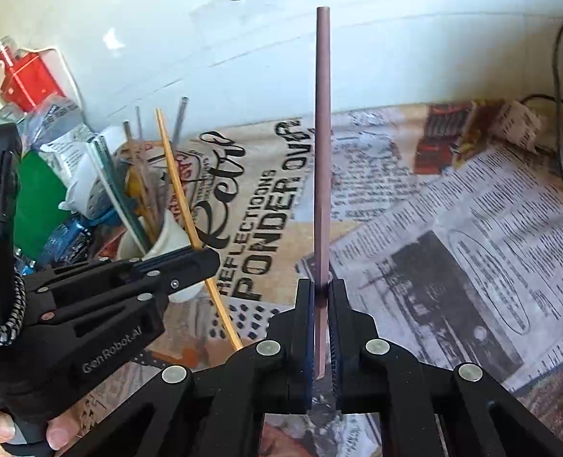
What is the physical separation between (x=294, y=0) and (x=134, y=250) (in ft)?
1.239

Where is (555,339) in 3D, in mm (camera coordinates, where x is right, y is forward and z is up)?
(236, 165, -104)

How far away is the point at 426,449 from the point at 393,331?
8.87 inches

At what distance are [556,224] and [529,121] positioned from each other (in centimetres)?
13.2

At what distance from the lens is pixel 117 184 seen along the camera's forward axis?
13.61 inches

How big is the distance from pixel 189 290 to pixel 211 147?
0.278m

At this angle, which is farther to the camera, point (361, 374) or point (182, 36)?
point (182, 36)

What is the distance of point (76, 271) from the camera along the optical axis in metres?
0.148

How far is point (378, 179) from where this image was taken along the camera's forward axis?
0.365m

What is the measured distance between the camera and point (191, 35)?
1.206 ft

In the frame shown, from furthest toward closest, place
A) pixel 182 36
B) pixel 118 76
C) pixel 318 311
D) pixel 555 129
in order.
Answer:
pixel 118 76
pixel 182 36
pixel 555 129
pixel 318 311

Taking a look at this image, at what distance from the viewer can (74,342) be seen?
7.9 cm

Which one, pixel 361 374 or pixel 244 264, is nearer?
pixel 361 374

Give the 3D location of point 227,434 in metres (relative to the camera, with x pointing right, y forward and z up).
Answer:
(-0.012, 0.050, -0.042)

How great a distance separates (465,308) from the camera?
22.7 centimetres

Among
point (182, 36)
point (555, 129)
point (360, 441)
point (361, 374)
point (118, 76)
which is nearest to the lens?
point (361, 374)

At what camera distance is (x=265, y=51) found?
1.210 ft

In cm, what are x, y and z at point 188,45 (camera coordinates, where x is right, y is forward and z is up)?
(-15.2, 38.4, 27.9)

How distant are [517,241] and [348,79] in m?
0.300

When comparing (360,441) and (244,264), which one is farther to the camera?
(244,264)

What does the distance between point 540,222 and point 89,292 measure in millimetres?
402

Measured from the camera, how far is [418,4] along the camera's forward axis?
0.251m

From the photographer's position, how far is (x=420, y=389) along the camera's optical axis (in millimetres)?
56
